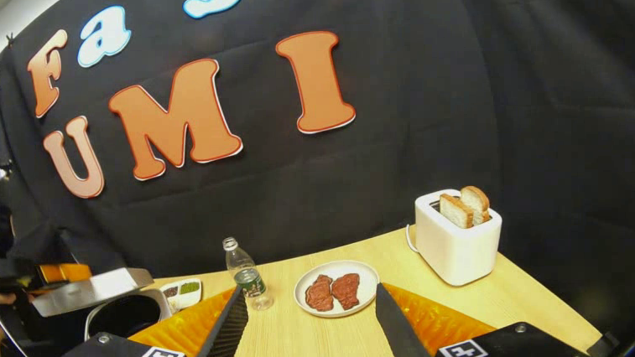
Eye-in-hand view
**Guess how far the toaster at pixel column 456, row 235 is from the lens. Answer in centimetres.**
About 42.6 cm.

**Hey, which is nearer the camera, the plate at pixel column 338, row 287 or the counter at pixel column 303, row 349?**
The counter.

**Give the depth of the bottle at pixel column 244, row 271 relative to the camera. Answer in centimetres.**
About 53.2 cm.

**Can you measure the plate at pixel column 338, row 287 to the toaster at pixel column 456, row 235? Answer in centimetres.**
About 29.8 cm.

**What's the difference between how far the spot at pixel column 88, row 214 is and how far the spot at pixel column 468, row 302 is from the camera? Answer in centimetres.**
About 29.5 cm.

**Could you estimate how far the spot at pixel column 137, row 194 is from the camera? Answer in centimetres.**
About 69.7 cm.

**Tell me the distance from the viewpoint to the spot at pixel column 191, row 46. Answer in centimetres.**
About 57.8 cm.

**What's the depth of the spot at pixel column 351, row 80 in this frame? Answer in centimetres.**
About 65.6 cm.

